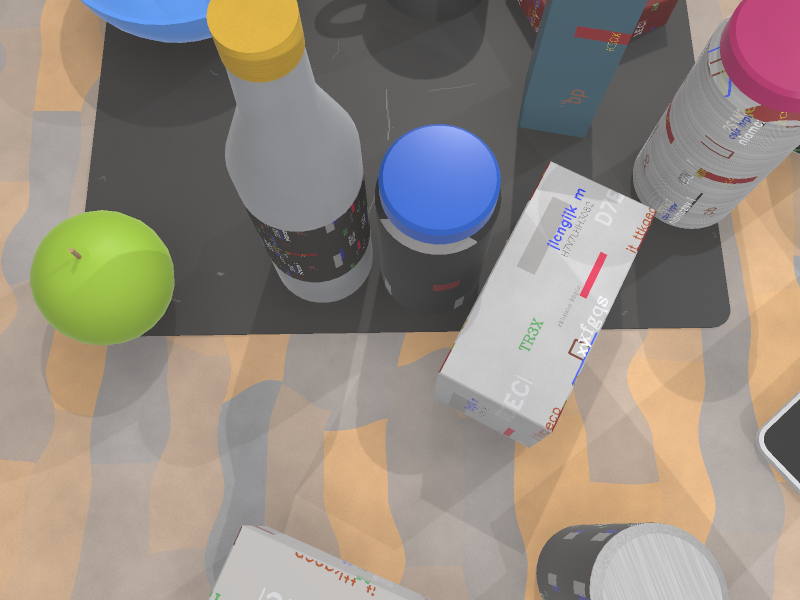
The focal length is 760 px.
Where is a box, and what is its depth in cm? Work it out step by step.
Pixel: (543, 306)
Opposite edges: (484, 424), (598, 184)
Size in the image = √((598 - 484)² + (424 - 184)²) = 266 px
True size ≈ 14.3 cm
Distance from the camera = focal length × true size / size in the image = 760 × 14.3 / 266 = 40.9 cm
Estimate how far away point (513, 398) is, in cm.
37.0
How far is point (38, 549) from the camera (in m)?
0.424
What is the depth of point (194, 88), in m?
0.505
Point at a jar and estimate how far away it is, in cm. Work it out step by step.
Pixel: (436, 216)
Opposite edges: (376, 219), (496, 219)
Size in the image = 496 - 376 = 120 px
True size ≈ 5.6 cm
Distance from the camera = focal length × true size / size in the image = 760 × 5.6 / 120 = 35.5 cm
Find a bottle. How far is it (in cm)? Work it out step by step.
Pixel: (292, 152)
Opposite edges: (225, 157), (359, 139)
Size in the image = √((359 - 225)² + (157 - 139)²) = 135 px
True size ≈ 5.8 cm
Distance from the camera = focal length × true size / size in the image = 760 × 5.8 / 135 = 32.7 cm
